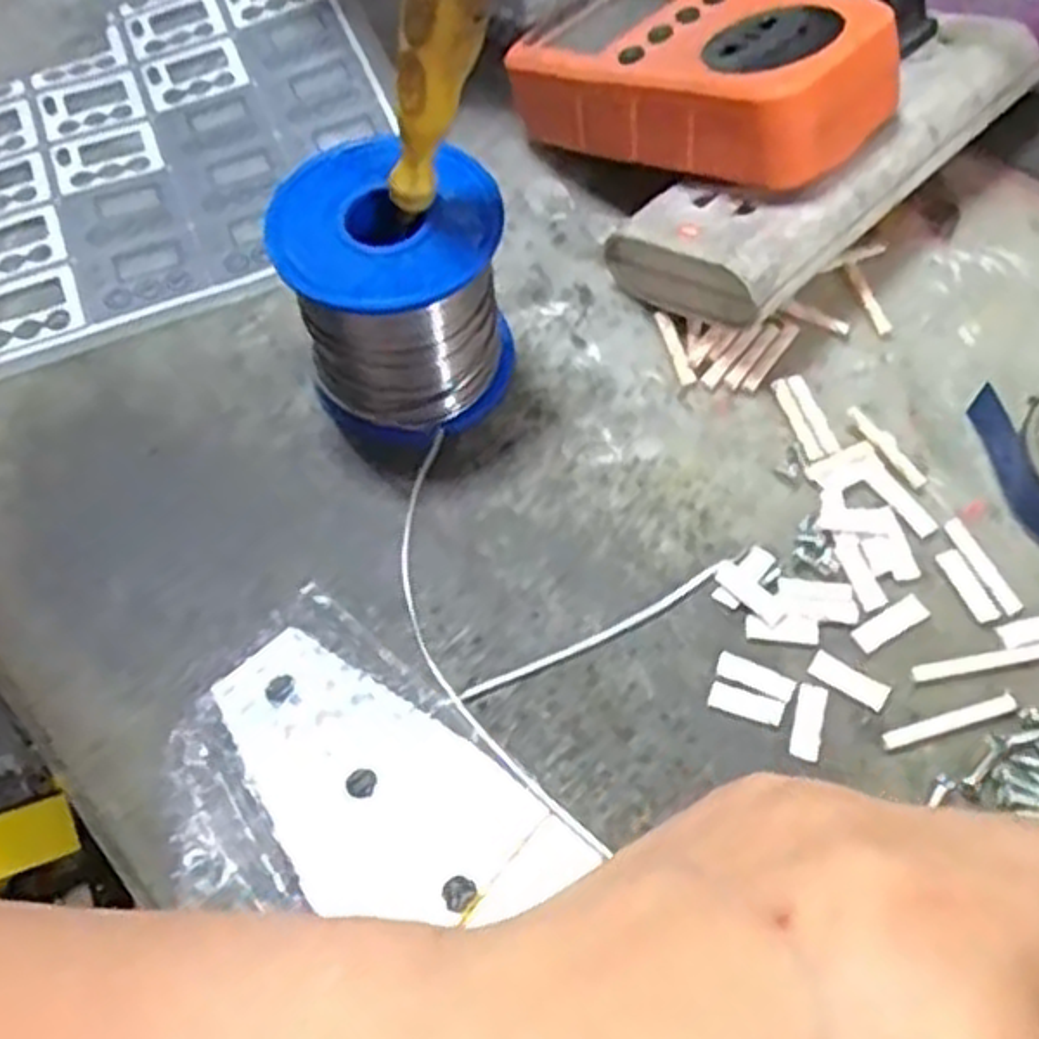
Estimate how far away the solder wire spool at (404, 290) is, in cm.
32.2
